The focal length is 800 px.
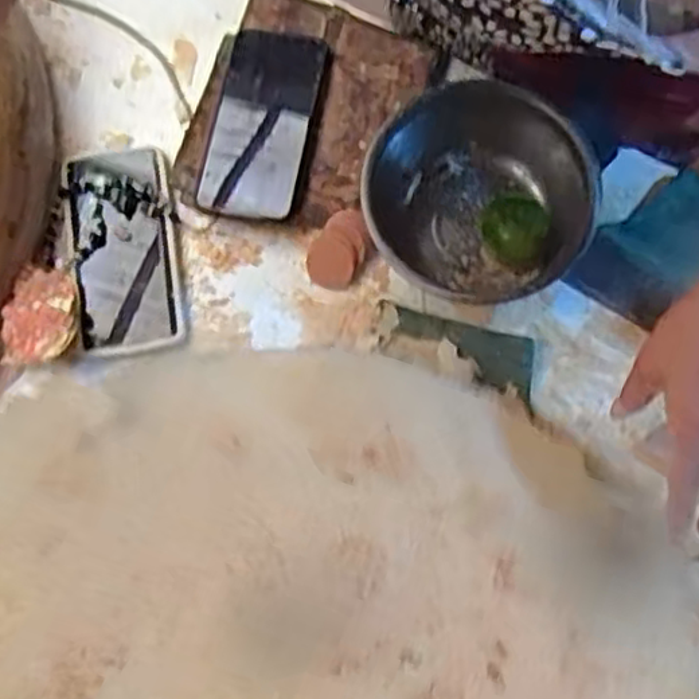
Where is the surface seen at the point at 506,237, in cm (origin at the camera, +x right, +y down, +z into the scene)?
(11.7, -8.1, 59.3)

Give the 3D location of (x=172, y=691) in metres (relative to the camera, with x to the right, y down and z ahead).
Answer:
(-0.109, 0.213, 0.486)

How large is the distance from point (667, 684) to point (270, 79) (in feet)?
1.756

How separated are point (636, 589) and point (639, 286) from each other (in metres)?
0.230

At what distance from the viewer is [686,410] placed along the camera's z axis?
1.458 feet

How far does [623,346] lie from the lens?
1.936 feet

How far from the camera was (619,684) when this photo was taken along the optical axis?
18.93 inches

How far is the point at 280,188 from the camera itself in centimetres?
64.0

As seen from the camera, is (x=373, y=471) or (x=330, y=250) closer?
(x=373, y=471)

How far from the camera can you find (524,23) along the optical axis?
330 millimetres

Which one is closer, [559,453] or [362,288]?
[559,453]

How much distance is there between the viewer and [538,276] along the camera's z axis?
60.9 centimetres

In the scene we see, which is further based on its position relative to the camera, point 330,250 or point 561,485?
point 330,250

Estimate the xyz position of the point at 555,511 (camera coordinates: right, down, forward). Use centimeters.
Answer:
(13.8, 10.8, 51.2)

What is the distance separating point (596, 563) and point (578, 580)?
1.6 cm

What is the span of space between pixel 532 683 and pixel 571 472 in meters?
0.141

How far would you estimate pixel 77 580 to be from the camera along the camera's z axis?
0.484 m

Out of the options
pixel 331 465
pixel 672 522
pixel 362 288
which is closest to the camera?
pixel 672 522

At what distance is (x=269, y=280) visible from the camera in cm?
60.8

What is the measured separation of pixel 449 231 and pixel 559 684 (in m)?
0.346

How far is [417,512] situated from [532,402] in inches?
5.45

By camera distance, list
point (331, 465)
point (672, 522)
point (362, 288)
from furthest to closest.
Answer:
1. point (362, 288)
2. point (331, 465)
3. point (672, 522)

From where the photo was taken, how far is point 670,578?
1.662 ft
